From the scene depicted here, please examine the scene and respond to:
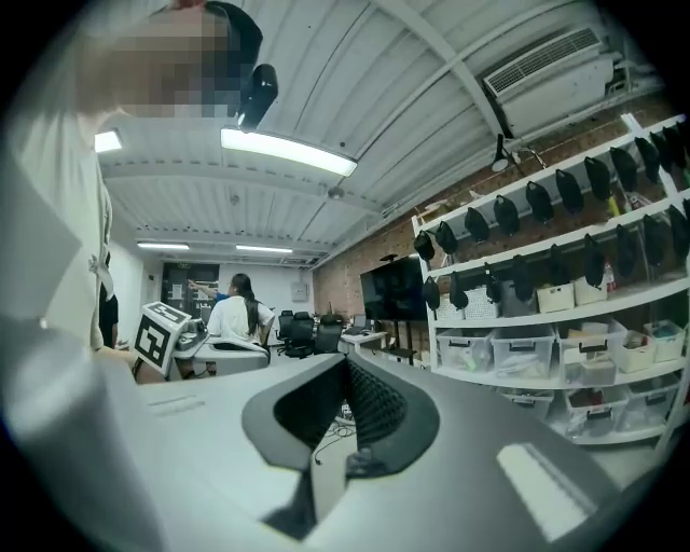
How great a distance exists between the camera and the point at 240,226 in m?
2.966

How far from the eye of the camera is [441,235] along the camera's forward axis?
112.4 cm

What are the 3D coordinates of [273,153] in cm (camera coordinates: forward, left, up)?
(109.4, 61.1, 100.2)

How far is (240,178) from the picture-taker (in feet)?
5.163

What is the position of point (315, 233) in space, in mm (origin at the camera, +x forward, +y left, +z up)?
(3752, 759, 985)

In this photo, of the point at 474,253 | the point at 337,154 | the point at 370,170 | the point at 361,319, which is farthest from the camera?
the point at 361,319

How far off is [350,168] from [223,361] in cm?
165.6

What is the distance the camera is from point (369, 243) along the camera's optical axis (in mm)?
3088

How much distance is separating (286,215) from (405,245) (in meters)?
2.168

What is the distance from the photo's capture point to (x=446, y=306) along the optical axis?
116.8 centimetres

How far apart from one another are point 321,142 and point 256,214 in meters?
1.859

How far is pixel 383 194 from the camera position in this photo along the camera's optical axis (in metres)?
2.433

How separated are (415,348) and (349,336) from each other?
983mm

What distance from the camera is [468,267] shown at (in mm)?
1009

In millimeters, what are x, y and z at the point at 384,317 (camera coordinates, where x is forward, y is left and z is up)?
(2103, -491, -567)

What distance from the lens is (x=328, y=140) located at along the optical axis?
1399 millimetres

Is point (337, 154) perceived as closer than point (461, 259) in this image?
Yes

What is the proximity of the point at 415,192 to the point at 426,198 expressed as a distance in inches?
6.65

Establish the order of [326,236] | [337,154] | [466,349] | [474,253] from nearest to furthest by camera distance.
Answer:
[466,349] → [337,154] → [474,253] → [326,236]

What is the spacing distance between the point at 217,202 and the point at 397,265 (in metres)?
2.868

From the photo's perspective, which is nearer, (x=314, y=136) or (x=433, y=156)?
(x=314, y=136)

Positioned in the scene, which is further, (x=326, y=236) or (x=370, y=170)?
(x=326, y=236)

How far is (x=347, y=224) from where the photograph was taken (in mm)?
3445
